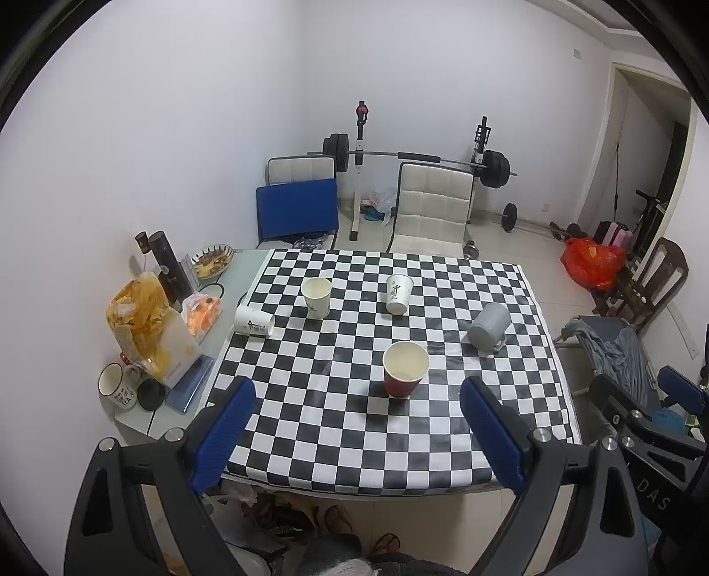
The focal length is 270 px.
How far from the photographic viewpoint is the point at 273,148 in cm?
143.8

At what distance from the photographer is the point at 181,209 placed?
74.4cm

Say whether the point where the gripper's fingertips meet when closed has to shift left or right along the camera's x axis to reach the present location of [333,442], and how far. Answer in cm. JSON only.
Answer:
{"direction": "left", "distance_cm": 4.1}

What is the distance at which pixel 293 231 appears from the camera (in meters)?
1.46

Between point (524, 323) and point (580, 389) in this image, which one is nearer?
point (524, 323)

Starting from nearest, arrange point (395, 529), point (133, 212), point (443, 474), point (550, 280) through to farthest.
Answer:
point (443, 474), point (133, 212), point (395, 529), point (550, 280)

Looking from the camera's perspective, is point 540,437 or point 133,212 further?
point 133,212

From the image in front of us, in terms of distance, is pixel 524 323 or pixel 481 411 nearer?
pixel 481 411

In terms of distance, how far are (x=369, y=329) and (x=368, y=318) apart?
0.121ft

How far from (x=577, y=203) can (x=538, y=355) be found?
288.4 cm

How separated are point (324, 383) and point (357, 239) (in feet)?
5.85

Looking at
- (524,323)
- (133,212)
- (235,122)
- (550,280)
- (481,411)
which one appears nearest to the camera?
(481,411)

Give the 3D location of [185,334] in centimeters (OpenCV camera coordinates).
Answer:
(-39.1, 8.0, 53.8)

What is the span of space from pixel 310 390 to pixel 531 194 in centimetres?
289.1

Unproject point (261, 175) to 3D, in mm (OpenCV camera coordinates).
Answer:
(-528, -702, 1364)

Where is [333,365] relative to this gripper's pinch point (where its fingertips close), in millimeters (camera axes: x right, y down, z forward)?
(-47, 113, 467)

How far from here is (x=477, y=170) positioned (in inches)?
76.20

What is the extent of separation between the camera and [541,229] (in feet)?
8.11

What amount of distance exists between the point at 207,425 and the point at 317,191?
1.46 metres

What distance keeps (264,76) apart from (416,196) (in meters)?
1.11

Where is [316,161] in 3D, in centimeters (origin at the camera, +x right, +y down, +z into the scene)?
(-21.4, -77.1, 136.7)

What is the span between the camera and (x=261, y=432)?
0.48 meters

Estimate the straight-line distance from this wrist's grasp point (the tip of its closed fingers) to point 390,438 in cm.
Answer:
43.0

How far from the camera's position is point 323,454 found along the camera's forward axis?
457mm

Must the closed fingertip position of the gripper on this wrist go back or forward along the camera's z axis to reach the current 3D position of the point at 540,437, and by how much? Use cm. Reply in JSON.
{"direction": "back", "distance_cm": 6.5}

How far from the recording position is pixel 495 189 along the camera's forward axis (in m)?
2.30

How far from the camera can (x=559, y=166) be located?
1.96m
